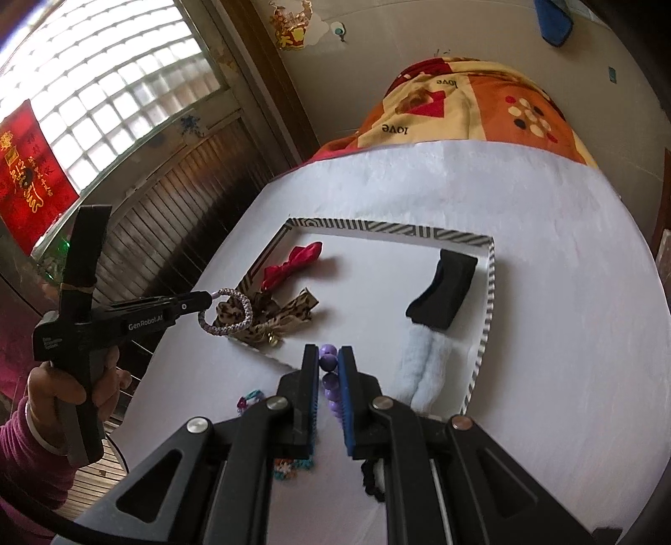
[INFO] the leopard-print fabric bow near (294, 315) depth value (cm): 32.3
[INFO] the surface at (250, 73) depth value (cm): 55.3
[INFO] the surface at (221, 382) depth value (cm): 31.8
